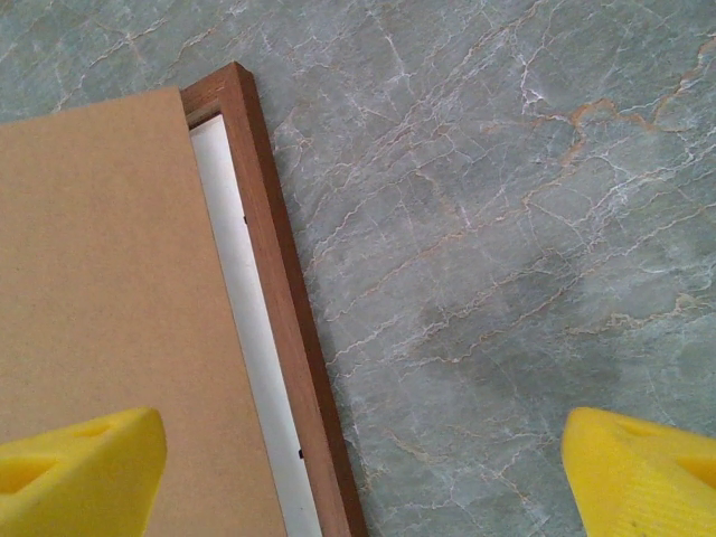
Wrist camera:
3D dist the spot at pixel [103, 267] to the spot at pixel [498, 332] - 19 cm
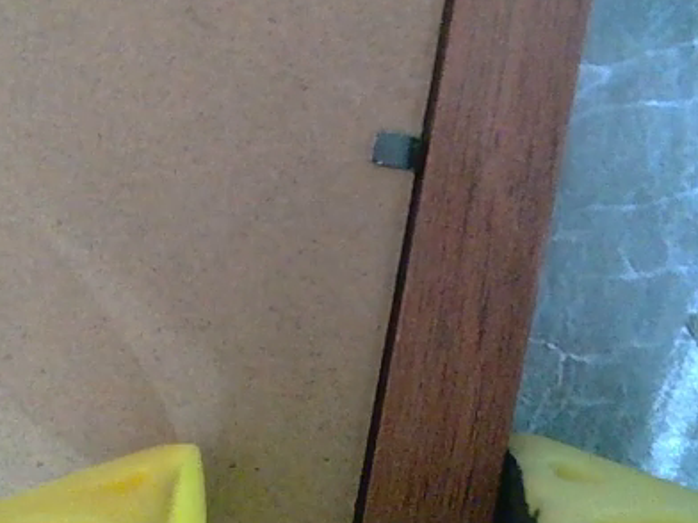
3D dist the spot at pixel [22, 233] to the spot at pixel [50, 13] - 3 cm
